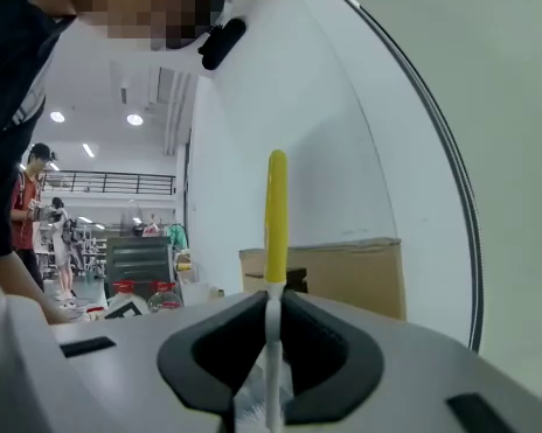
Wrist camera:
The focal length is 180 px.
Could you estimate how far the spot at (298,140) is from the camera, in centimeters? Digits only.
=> 47.1
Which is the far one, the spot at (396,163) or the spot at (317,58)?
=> spot at (317,58)
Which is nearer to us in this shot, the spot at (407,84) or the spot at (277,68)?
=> spot at (407,84)
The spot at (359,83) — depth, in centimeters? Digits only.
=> 26.4
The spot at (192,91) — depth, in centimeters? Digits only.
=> 390.3
